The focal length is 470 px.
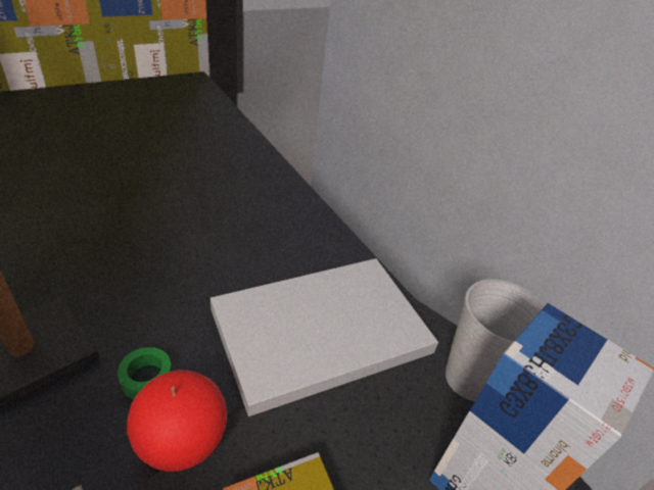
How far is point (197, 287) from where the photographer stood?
56.9 cm

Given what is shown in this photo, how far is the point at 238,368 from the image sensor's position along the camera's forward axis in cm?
46.6

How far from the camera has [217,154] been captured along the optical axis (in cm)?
80.1

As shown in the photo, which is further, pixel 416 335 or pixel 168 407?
pixel 416 335

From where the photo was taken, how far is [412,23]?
927 mm

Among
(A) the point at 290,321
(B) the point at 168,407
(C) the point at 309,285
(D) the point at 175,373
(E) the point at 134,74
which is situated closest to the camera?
(B) the point at 168,407

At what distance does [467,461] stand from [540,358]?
125 mm

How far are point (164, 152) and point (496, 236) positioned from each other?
0.613 meters

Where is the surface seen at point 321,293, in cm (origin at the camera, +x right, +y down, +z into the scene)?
(-0.7, 5.7, 55.4)

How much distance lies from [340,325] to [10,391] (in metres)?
0.320

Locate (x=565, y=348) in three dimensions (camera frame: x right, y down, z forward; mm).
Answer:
(157, 68, 310)

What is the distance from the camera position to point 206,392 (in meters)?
0.391

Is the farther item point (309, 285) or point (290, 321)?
point (309, 285)

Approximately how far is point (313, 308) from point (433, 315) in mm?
152

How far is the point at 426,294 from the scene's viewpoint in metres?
1.118

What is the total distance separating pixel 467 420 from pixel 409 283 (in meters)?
0.820

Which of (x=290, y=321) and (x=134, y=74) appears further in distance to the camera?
(x=134, y=74)

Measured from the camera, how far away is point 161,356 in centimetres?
46.9

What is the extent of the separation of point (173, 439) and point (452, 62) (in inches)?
30.72

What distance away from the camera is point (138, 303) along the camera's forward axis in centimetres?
54.0

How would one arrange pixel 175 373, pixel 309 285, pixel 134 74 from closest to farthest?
pixel 175 373
pixel 309 285
pixel 134 74

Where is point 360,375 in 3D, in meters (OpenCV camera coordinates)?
(0.035, 0.136, 0.491)

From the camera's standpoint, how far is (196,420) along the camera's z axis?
37.3 cm
